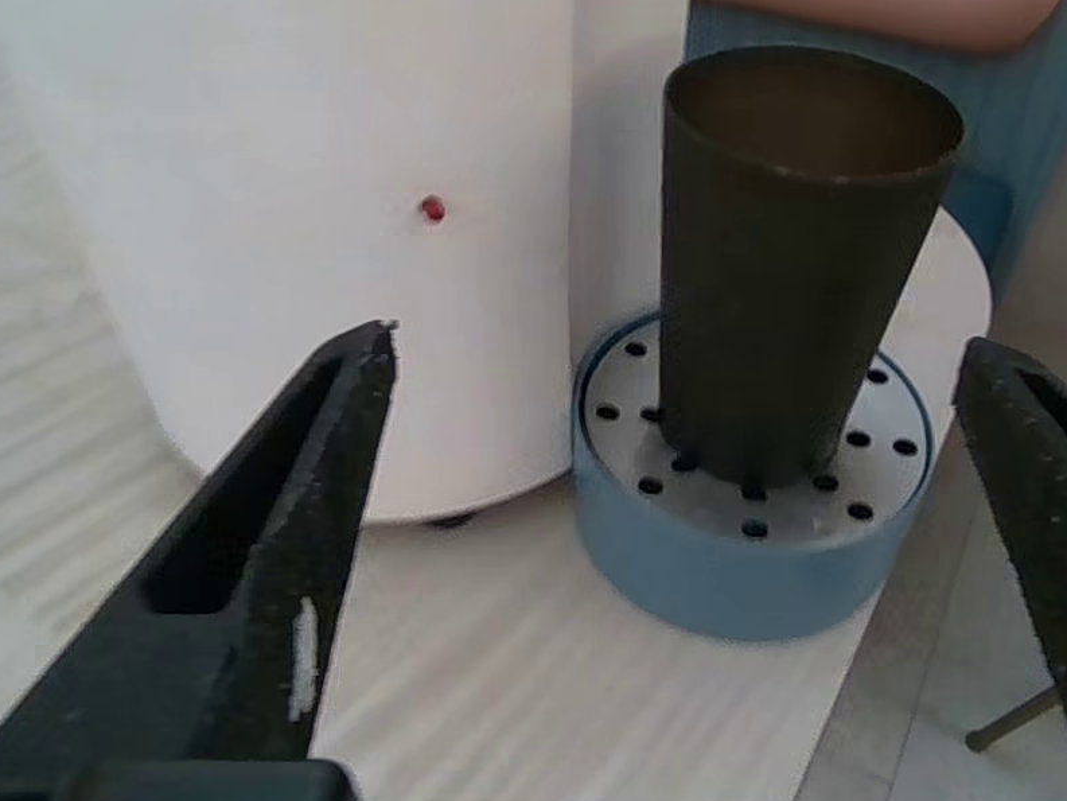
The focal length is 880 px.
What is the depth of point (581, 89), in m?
0.235
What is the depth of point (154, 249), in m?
0.242
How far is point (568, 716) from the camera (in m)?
0.263
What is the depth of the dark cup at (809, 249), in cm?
26.1
